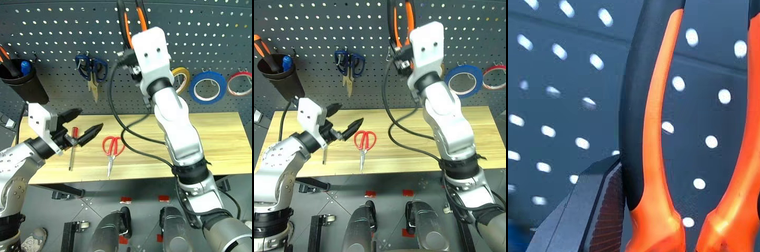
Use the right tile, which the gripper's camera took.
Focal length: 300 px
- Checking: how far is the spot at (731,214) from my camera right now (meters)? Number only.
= 0.078
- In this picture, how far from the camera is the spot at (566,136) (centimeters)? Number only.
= 15.8
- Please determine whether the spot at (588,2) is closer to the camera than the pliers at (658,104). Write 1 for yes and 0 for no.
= 0
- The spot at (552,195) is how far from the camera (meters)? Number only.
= 0.165
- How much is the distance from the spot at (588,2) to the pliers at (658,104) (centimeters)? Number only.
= 8.9
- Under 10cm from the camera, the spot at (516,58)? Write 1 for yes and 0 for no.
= 0
